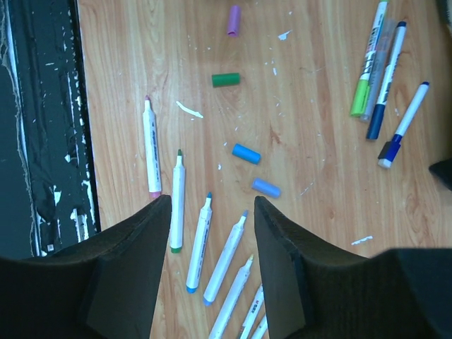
Camera-to-blue cap at <241, 151> range?
301 mm

Can you confirm the jaws are lined up with the blue cap at <241, 151> to within 50 mm?
no

Along the direction of approach, how far does the slim white-barrelled marker at <176, 231> lie ahead of the tips?
59 mm

How far forward must the end effector still travel before its fingertips come level with the purple cap at <236, 12>?
245 mm

Is the slim white-barrelled marker at <176, 231> on the gripper's right or left side?
left

Gripper needs to go left or right to reach the purple cap at <236, 12>?
right

